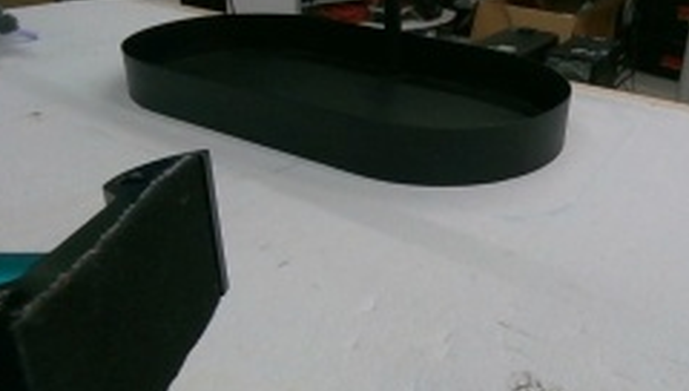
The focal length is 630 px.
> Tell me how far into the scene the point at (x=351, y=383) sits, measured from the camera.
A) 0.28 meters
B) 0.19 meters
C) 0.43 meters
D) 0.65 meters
B
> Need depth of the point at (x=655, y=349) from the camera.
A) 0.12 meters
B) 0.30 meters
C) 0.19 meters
C
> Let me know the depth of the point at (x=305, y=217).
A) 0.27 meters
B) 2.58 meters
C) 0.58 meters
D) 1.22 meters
A
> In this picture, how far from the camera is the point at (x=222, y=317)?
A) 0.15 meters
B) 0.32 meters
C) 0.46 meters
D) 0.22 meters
D
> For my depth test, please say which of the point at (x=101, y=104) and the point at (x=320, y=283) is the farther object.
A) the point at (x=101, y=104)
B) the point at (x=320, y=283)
A
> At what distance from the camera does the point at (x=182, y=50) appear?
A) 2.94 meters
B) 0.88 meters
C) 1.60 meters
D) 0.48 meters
D
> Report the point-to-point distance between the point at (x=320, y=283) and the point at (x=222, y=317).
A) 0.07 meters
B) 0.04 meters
B
